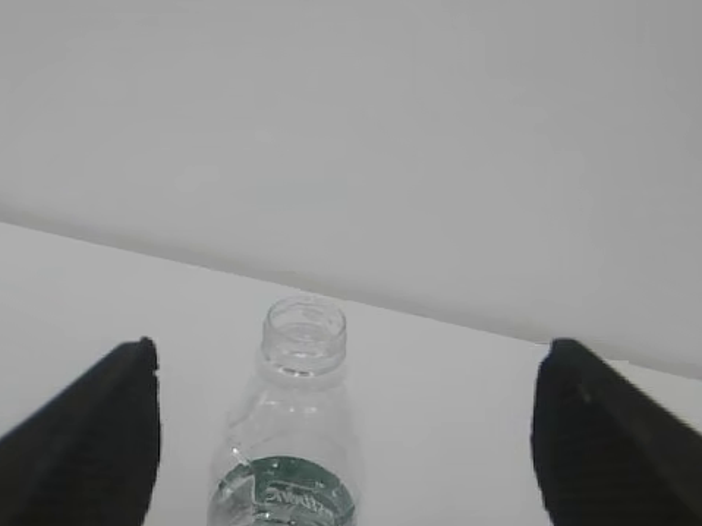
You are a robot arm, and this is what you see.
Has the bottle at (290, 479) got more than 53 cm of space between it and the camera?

no

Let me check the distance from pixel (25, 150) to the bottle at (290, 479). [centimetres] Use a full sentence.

The distance of pixel (25, 150) from the bottle at (290, 479) is about 44.0 cm.

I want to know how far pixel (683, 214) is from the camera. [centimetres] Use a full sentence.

In camera coordinates, pixel (683, 214) has a depth of 50.4 cm.

